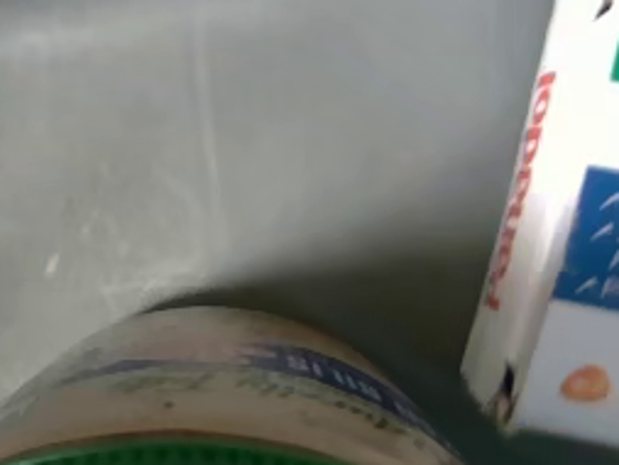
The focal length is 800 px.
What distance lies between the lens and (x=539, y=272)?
3.53 inches

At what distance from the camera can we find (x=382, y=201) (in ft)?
0.367

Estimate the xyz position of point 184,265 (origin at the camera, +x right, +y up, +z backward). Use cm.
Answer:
(-1.8, -0.5, -11.2)

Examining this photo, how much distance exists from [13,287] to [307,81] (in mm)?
51

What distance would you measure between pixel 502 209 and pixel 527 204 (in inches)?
0.61

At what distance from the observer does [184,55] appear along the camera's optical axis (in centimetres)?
11.0

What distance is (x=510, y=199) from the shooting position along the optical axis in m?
0.108

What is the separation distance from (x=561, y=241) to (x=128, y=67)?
0.061 metres

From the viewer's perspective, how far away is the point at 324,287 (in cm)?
11.2

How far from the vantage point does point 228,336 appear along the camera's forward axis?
0.095 metres

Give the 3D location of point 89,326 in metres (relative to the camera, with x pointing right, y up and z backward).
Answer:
(-0.032, -0.014, -0.112)

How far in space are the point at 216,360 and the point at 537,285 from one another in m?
0.035

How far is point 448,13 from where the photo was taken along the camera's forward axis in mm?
110

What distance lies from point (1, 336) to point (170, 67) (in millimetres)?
46

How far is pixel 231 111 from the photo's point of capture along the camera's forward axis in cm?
11.1

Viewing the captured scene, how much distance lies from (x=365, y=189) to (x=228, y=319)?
0.026m

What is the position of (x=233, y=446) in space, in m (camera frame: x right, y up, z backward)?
(-0.006, -0.018, -0.065)

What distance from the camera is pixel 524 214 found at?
3.81 inches
